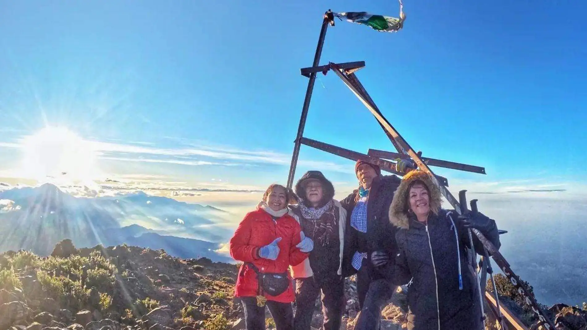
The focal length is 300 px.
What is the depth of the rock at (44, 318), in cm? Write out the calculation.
Edges: (33, 318), (53, 318)
Real size ~ 32.5 cm
Size in the image = 53 - 33 = 20 px
Distance = focal length * real size / size in the image = 300 * 32.5 / 20 = 487.5 cm
